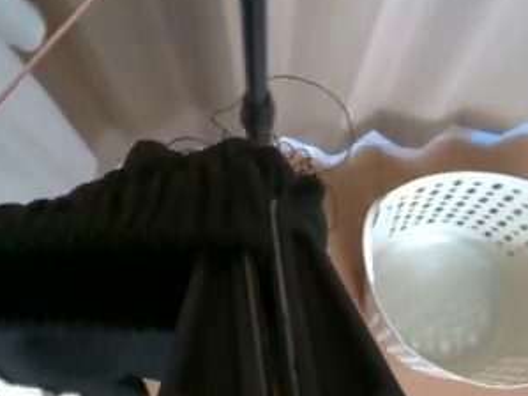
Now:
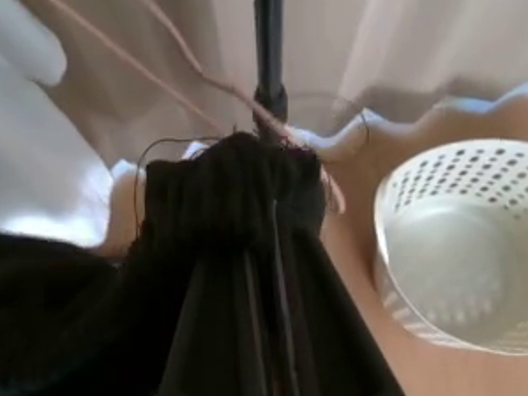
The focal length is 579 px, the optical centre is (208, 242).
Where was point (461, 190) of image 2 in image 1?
[457, 221]
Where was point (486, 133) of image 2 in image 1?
[488, 166]
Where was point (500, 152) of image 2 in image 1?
[497, 187]
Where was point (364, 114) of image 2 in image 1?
[372, 135]
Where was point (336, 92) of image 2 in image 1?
[343, 111]
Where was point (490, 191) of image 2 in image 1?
[485, 225]
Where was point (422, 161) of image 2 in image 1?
[419, 187]
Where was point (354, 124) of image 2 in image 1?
[360, 144]
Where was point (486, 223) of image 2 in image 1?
[480, 257]
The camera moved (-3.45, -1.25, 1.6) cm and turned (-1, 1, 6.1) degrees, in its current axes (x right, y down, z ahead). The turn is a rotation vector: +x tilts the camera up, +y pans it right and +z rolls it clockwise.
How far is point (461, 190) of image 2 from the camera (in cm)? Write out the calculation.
Match in image 1: (457, 221)
Lens distortion: small
Without the rotation = (457, 221) rotated by (1, -1, -6.1) degrees = (441, 185)
Shift in x = 441 - 461 = -20 px
Pixels from centre = 441 - 208 = 233 px
Depth = (focal length * move right - pixels from centre * move ahead) / shift = (579 * (-3.45) - 233 * 1.6) / (-20) = (-1997.55 - 372.8) / (-20) = -2370.35 / (-20) = 118.5 cm
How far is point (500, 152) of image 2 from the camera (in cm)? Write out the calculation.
Match in image 1: (497, 187)
Lens distortion: small
Without the rotation = (497, 187) rotated by (1, -1, -6.1) degrees = (477, 148)
Shift in x = 477 - 500 = -23 px
Pixels from centre = 477 - 208 = 269 px
Depth = (focal length * move right - pixels from centre * move ahead) / shift = (579 * (-3.45) - 269 * 1.6) / (-23) = (-1997.55 - 430.4) / (-23) = -2427.95 / (-23) = 105.6 cm
